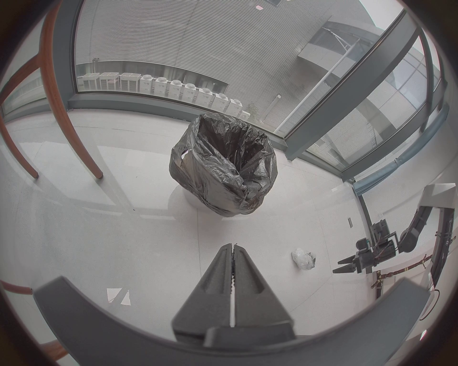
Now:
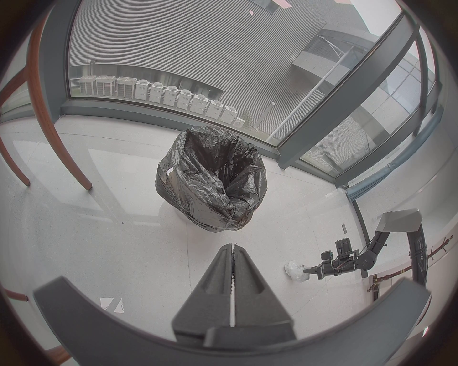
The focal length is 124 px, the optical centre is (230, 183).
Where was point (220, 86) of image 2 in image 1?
[224, 79]
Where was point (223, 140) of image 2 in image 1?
[234, 127]
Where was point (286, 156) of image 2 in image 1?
[293, 148]
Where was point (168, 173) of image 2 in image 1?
[183, 156]
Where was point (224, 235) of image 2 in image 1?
[233, 222]
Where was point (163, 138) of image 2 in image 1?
[171, 128]
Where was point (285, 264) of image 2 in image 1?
[292, 251]
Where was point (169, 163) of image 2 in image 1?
[184, 146]
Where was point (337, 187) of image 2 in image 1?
[344, 181]
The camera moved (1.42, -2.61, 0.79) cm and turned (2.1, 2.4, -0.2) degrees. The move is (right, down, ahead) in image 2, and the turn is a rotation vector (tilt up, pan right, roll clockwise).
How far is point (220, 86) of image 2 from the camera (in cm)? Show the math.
Match in image 1: (224, 79)
Lens distortion: too large to triangulate
Estimated depth ≈ 51.1 cm
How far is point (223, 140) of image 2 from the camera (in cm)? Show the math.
Match in image 1: (234, 127)
Lens distortion: small
With the camera's turn undone = (234, 127) rotated by (-2.1, -2.4, 0.2) degrees = (229, 132)
Shift in y = 132 - 140 = -8 px, too small to triangulate
Estimated depth ≈ 30.9 cm
